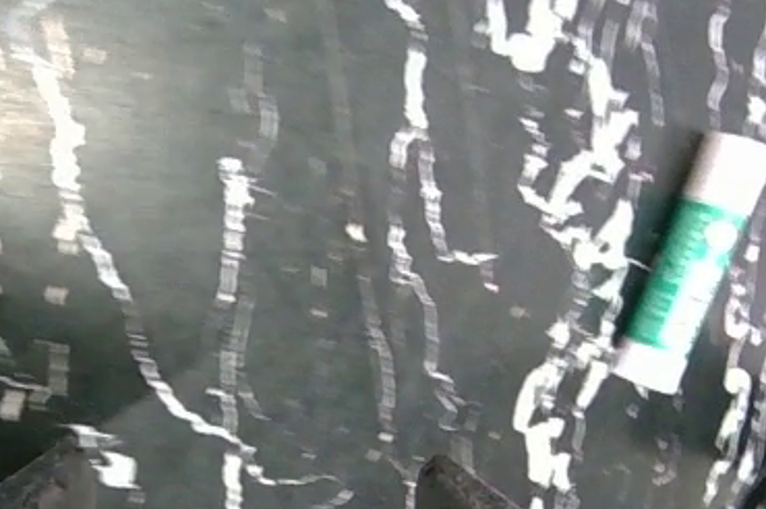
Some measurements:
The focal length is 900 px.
Say the depth of the glue stick @ column 733, row 164. In cm, please.
Answer: Approx. 27.2 cm
How wide do my fingers need to spread to hold the glue stick @ column 733, row 164? In cm, please.
Answer: Approx. 2.1 cm
how long the glue stick @ column 733, row 164 is? In cm, please.
Answer: Approx. 8.3 cm
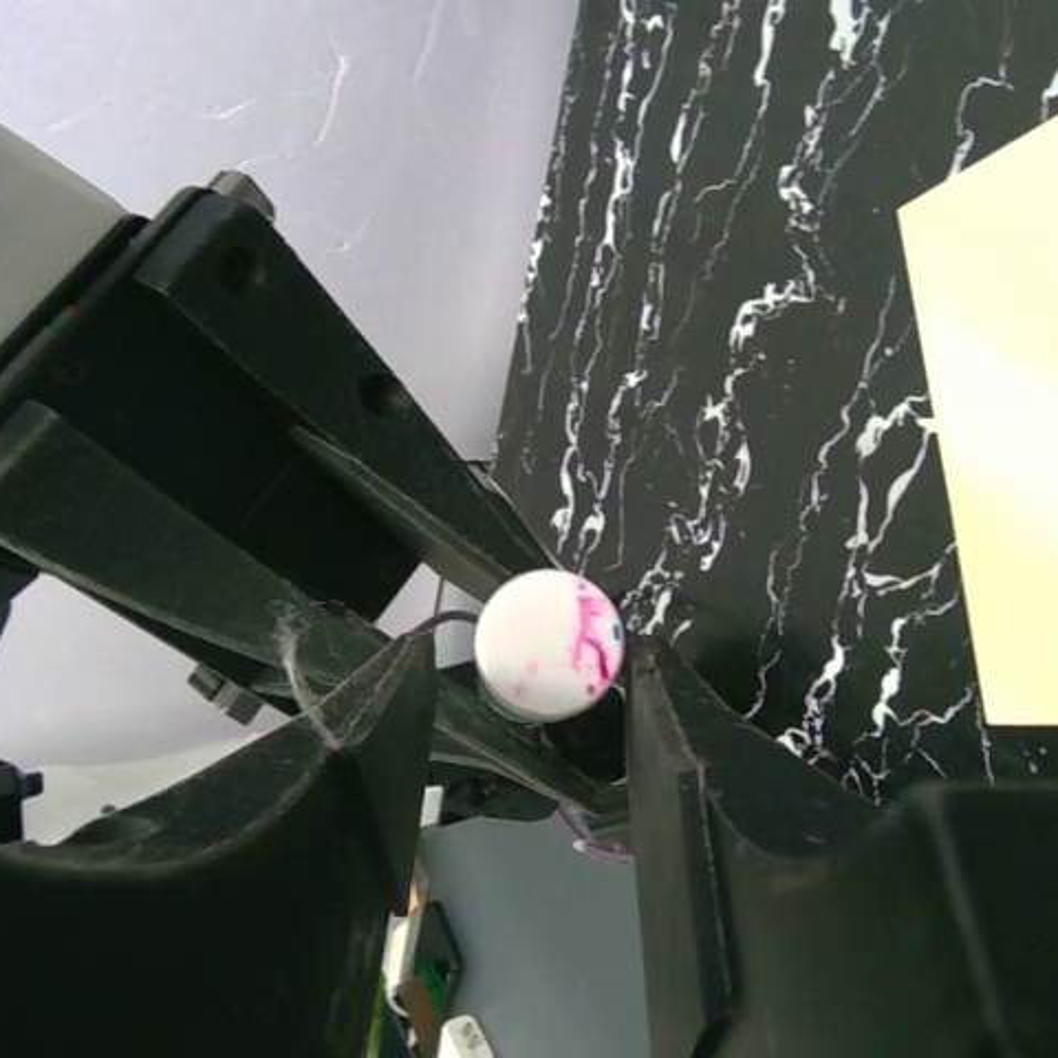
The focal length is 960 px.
Say the depth of the small white round cap @ column 549, row 629. In cm, please.
Answer: Approx. 13.5 cm
How wide do my fingers need to spread to hold the small white round cap @ column 549, row 629? In cm, please.
Answer: Approx. 2.1 cm
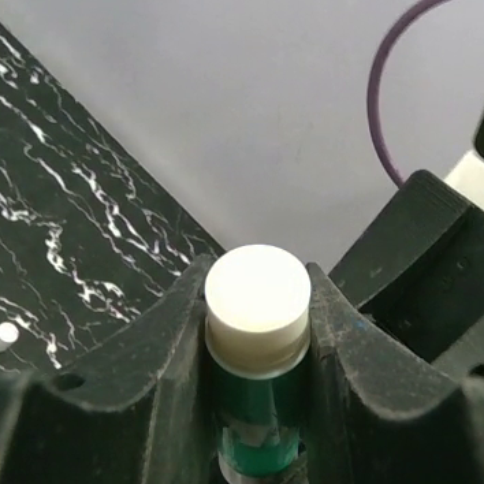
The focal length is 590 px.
Say the depth of the small white round cap @ column 259, row 278. In cm, please.
Answer: Approx. 9.7 cm
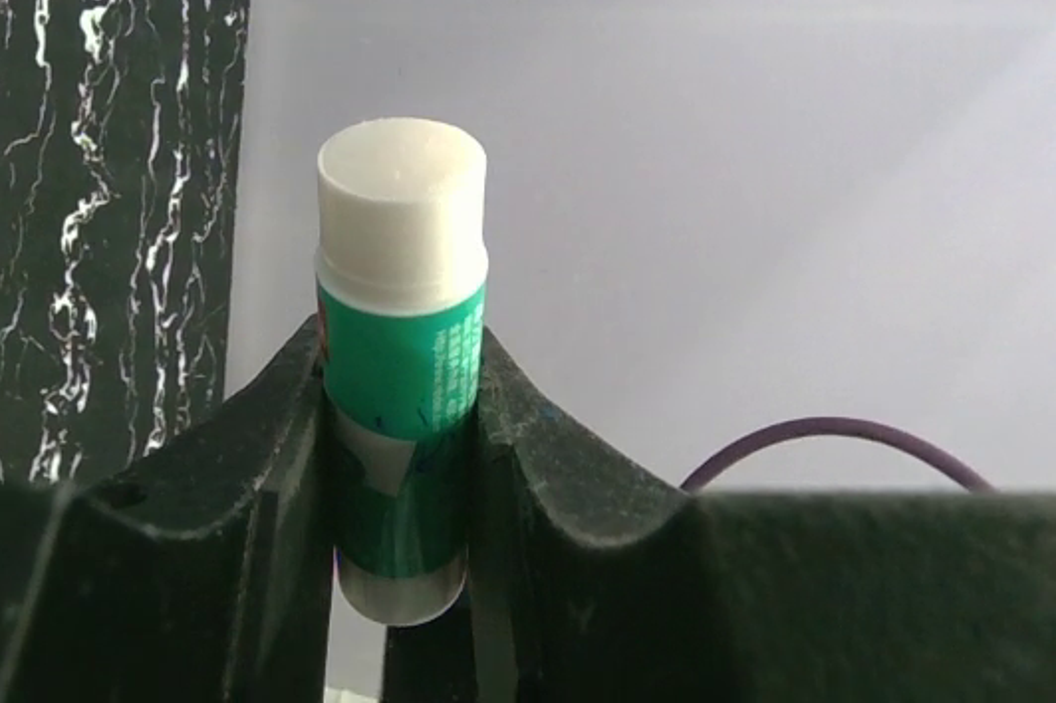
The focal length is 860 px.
Say the depth of the green glue stick @ column 401, row 165. In cm, please.
Answer: Approx. 8.7 cm
